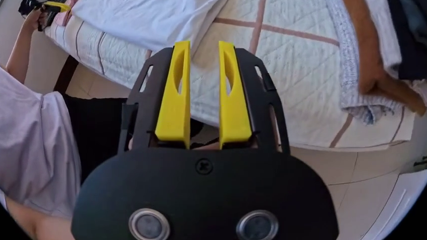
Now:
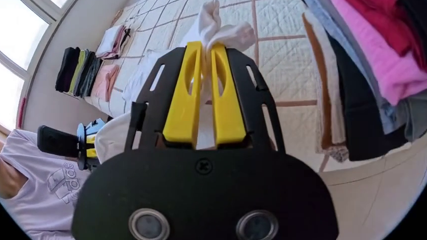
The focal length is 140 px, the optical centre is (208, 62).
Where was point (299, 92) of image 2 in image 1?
[314, 26]
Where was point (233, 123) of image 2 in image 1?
moved
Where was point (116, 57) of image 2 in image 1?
out of view
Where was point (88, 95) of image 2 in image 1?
[49, 24]
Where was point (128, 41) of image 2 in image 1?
out of view
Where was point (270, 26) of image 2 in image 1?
out of view
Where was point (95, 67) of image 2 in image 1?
out of view
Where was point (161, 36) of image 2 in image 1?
out of view
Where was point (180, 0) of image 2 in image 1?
out of view
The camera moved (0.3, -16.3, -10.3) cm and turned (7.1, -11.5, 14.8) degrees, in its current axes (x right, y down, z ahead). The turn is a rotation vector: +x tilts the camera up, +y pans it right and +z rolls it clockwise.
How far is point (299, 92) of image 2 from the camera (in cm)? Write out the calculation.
Match in image 1: (314, 26)
Lens distortion: too large to triangulate
Depth by eye: about 27.8 cm
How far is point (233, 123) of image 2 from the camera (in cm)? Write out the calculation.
Match in image 1: it moved, so can't triangulate
Depth by eye: about 6.5 cm
